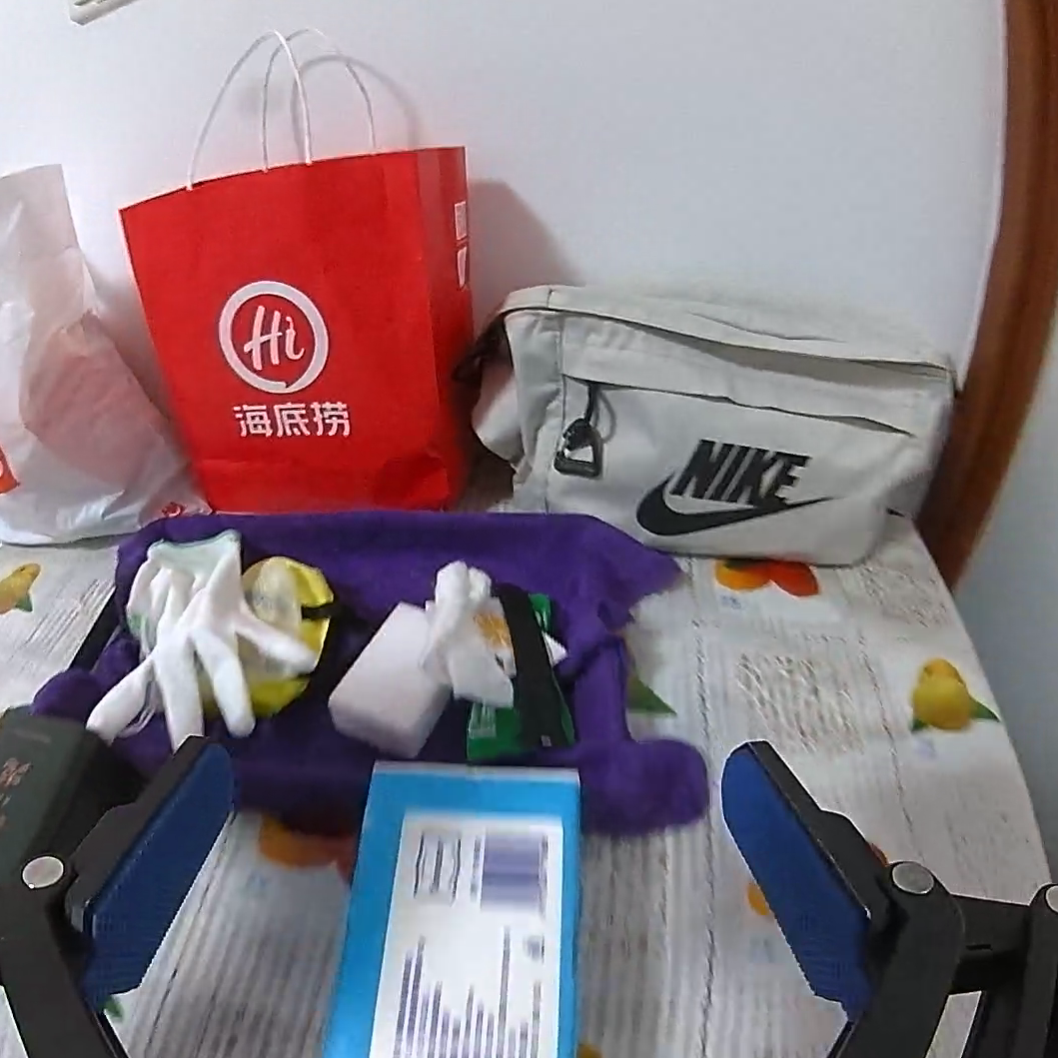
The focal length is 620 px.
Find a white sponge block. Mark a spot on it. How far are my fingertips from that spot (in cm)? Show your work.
Where the fingertips would meet: at (483, 741), depth ≈ 12.9 cm
White sponge block: at (385, 701), depth ≈ 30.9 cm
Ahead = object depth - fingertip depth = 30.9 - 12.9 = 18.0 cm
Right of the fingertips ≈ -4.9 cm
Down from the fingertips ≈ 3.0 cm
Distance = √(ahead² + right² + down²) = √(18.0² + (-4.9)² + 3.0²) = 18.9 cm
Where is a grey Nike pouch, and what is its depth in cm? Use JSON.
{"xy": [701, 426], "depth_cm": 37.1}
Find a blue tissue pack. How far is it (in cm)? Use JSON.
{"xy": [452, 1035], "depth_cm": 16.7}
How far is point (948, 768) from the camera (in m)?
0.280
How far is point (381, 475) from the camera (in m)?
0.448
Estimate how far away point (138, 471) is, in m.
0.459
